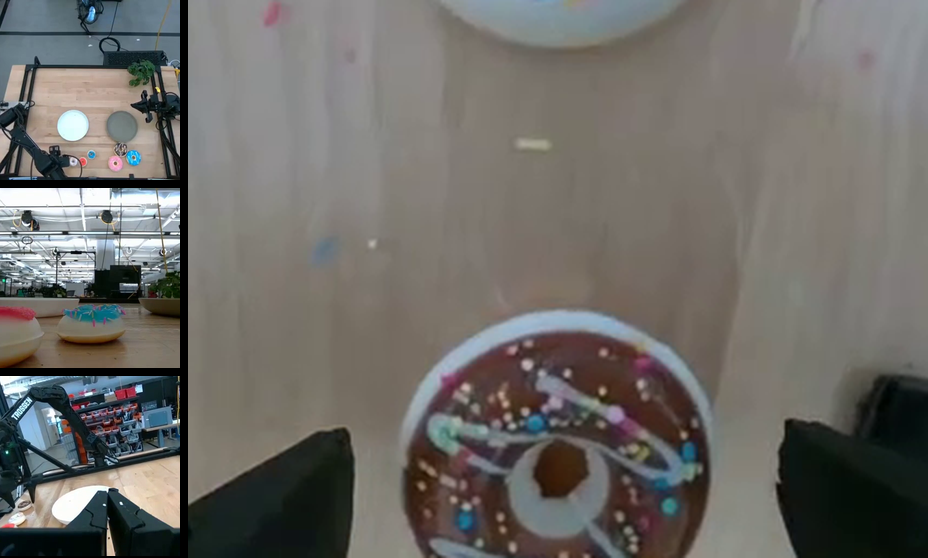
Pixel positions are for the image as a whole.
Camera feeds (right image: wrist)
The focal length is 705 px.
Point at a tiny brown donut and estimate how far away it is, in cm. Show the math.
Location: (553, 472)
Edge pixels: (405, 469), (710, 469)
Size in pixels = 710 - 405 = 305 px
Physical size ≈ 4.5 cm
Distance = focal length * physical size / size in pixels = 705 * 4.5 / 305 = 10.4 cm
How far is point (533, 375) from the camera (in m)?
0.10
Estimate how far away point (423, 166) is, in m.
0.11
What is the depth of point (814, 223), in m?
0.11
